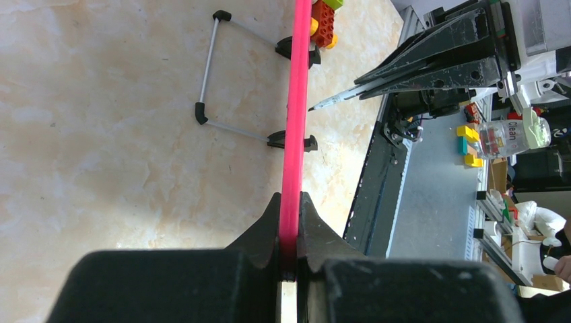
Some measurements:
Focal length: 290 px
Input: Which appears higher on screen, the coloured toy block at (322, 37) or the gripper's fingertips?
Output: The coloured toy block at (322, 37).
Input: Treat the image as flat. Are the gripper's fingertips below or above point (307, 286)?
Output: Above.
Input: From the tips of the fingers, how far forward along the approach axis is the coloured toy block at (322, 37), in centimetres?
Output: Approx. 37.8cm.
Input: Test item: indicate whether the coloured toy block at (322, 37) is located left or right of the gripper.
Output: Right!
